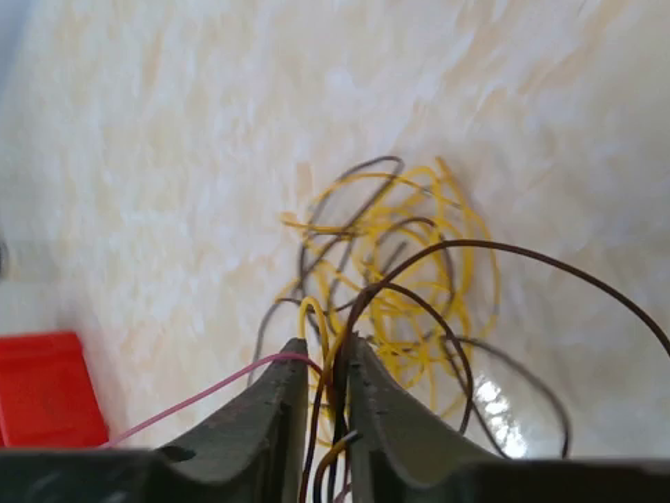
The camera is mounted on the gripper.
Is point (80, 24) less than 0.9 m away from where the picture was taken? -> yes
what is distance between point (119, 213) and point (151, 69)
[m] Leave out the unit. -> 0.12
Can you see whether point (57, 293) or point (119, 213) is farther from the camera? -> point (57, 293)
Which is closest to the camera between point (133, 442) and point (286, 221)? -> point (286, 221)
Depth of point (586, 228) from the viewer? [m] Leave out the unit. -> 0.18
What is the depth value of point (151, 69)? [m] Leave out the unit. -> 0.41
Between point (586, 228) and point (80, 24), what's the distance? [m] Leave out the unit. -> 0.51
